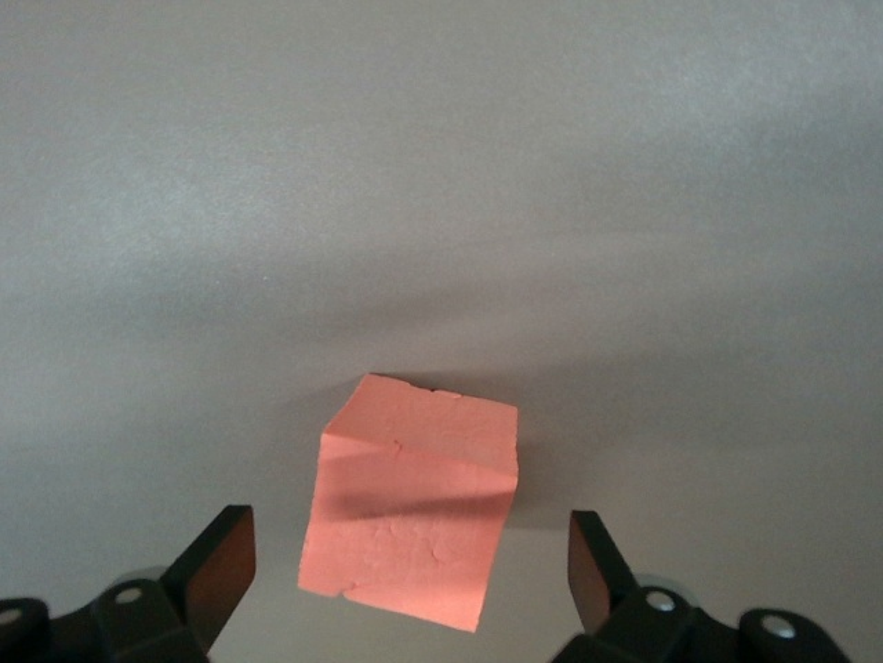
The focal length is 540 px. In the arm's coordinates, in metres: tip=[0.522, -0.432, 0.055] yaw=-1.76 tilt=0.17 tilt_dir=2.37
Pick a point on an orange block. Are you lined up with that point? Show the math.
Orange block: pixel (413, 504)
Spot straight below the gripper: (414, 530)
Offset right in the picture ≈ -0.001 m
Offset up in the picture ≈ 0.009 m
Picture right, in the arm's axes = (cos(yaw), sin(yaw)) = (cos(-1.76), sin(-1.76)) = (-0.188, -0.982)
Picture up, in the arm's axes = (-sin(yaw), cos(yaw)) = (0.982, -0.188)
Move = offset right × picture right + offset up × picture up = -0.001 × (-0.188, -0.982) + 0.009 × (0.982, -0.188) = (0.009, -0.001) m
New position = tip + move = (0.522, -0.432) + (0.009, -0.001) = (0.531, -0.433) m
Length of the move = √(0.009² + (-0.001)²) = 0.009 m
Lined up (within 0.02 m)? 0.009 < 0.02, so yes
